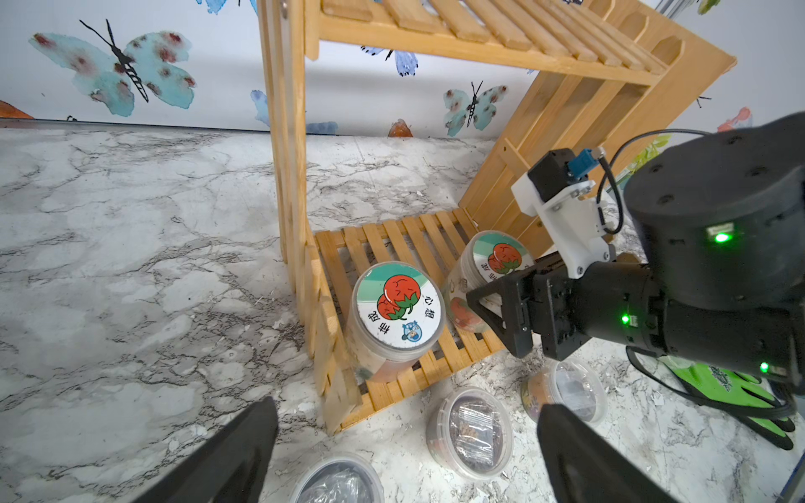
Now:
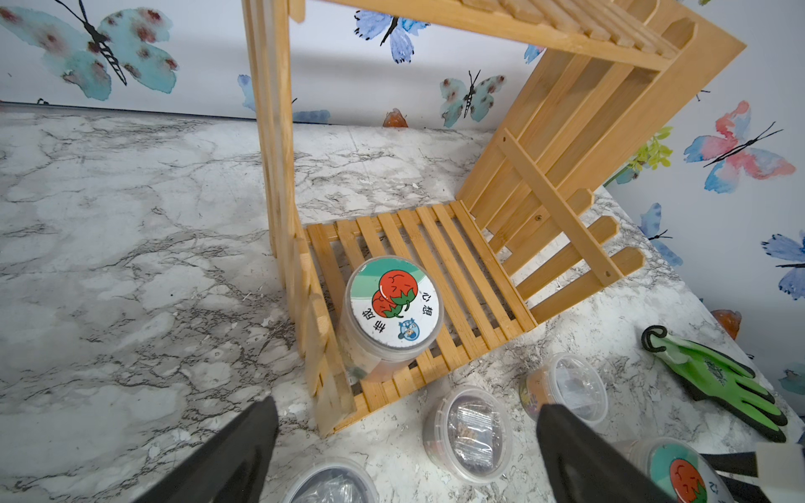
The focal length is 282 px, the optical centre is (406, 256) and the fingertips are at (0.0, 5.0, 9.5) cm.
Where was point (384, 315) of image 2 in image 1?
[388, 318]
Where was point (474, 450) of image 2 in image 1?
[475, 448]
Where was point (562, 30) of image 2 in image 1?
[550, 54]
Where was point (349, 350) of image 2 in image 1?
[356, 351]
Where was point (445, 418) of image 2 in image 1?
[447, 417]
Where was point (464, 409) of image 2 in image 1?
[466, 409]
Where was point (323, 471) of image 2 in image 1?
[330, 464]
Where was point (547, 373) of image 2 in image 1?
[548, 375]
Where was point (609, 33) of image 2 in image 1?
[597, 55]
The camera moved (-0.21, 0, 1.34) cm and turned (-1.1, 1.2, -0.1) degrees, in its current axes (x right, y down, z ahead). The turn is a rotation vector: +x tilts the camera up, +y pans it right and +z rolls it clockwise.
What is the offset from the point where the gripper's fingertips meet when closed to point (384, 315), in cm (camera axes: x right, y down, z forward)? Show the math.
In image 1: (388, 318)
Lens distortion: small
Corrected for the turn = (388, 318) rotated by (1.1, -1.2, 0.1) degrees = (382, 312)
Parallax in y = 312 - 315 = -3 px, too small to triangulate
Depth ~ 21.7 cm
Right of the camera ~ -1.7 cm
Down from the camera ~ 4.3 cm
From the fingertips = (right, down, depth) - fingertips = (-1.7, 4.3, 21.7) - (0.0, 5.0, 9.5) = (-1.7, -0.7, 12.2) cm
Would the fingertips close on that exact spot? no
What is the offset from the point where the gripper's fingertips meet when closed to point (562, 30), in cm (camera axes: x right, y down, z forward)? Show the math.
In image 1: (550, 54)
Lens distortion: small
Corrected for the turn = (550, 54) rotated by (1.1, -1.2, 0.1) degrees = (545, 48)
Parallax in y = 48 - 30 = 18 px
Pixels from centre = 48 - 256 = -208 px
Depth = (focal length * move down - pixels from centre * move ahead) / parallax = (282 * 0 - (-208) * 1.34) / 18 = (0 - (-278.72)) / 18 = 278.72 / 18 = 15.5 cm
Right of the camera ~ 8.6 cm
Down from the camera ~ -11.6 cm
From the fingertips = (right, down, depth) - fingertips = (8.6, -11.6, 15.5) - (0.0, 5.0, 9.5) = (8.6, -16.6, 6.0) cm
Would the fingertips close on that exact spot? no
